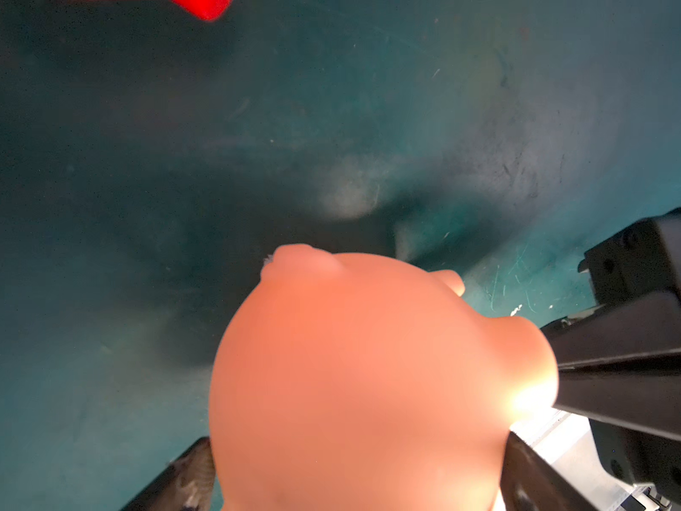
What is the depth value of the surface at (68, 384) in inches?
Looks like 4.8 inches.
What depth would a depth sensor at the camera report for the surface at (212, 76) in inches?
It's about 4.2 inches away.
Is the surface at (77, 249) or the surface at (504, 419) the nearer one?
The closer one is the surface at (504, 419).
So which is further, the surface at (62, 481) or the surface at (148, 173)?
I'd go with the surface at (62, 481).
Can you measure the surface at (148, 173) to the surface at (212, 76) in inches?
I get 1.6 inches.
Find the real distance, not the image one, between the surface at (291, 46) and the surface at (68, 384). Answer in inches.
Just about 6.1 inches.
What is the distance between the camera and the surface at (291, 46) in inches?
4.3 inches or so.
